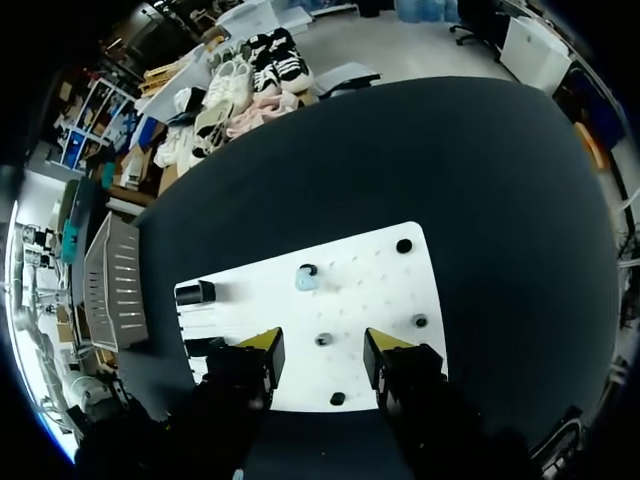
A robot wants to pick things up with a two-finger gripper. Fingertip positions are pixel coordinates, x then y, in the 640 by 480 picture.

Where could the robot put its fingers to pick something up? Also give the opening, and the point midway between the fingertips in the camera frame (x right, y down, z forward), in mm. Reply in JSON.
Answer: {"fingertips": [[209, 270], [220, 311]], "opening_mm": 46, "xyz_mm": [-115, 42, 198]}

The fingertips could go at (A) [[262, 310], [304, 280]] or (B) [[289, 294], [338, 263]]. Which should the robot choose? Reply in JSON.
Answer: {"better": "B", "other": "finger_hits_object"}

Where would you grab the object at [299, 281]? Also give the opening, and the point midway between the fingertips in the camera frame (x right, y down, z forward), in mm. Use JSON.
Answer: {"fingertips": [[297, 291], [330, 268]], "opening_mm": 35, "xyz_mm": [-9, 24, 171]}

